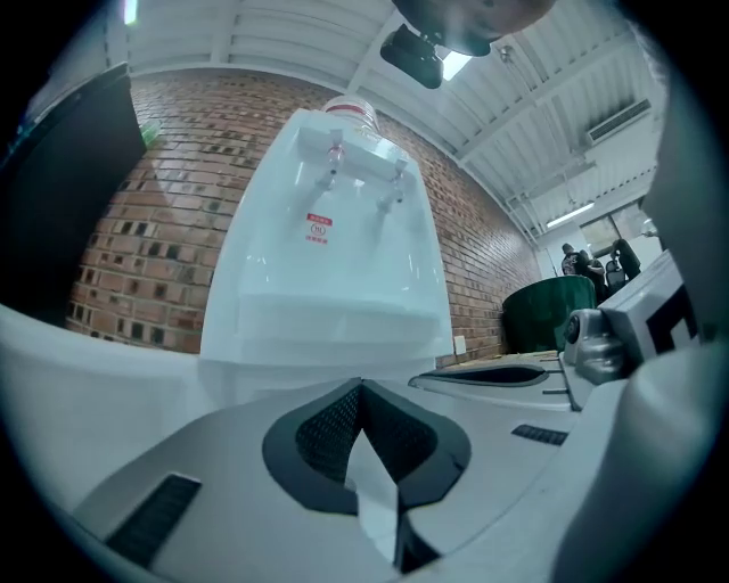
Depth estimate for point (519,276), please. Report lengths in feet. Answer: about 6ft
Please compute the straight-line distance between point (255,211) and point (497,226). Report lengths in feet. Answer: about 8ft
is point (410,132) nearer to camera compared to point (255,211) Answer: no
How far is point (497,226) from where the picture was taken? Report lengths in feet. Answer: about 6ft
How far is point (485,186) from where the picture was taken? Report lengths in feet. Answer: about 7ft
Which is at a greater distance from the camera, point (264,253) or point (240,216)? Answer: point (264,253)
